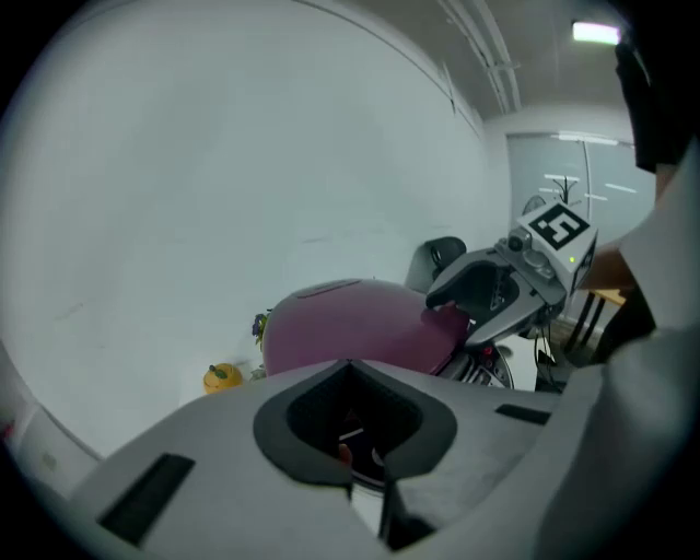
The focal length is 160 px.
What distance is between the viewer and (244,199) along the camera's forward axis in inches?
13.19

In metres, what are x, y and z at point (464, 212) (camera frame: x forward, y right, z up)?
(1.124, 0.935, 0.543)

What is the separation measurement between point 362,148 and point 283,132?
0.909 ft

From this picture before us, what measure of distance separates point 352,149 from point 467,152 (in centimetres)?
136.2

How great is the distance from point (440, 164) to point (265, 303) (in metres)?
1.156

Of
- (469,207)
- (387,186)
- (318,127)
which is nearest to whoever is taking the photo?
(318,127)

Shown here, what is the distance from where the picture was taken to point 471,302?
0.657ft

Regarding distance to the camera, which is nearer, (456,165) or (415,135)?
(415,135)

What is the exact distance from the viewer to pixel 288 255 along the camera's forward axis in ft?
1.434

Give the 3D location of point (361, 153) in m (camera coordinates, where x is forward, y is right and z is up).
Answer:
(0.491, 0.045, 0.438)

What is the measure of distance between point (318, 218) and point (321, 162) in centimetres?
16.9

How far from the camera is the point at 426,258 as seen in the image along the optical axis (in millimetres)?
874

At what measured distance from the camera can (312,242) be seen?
0.471 metres

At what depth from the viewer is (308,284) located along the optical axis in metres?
0.495

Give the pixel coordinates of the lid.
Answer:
[340, 329]

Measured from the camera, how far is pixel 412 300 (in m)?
0.191

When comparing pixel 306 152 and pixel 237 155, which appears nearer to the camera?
pixel 237 155

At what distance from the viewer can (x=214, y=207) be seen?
0.981 ft
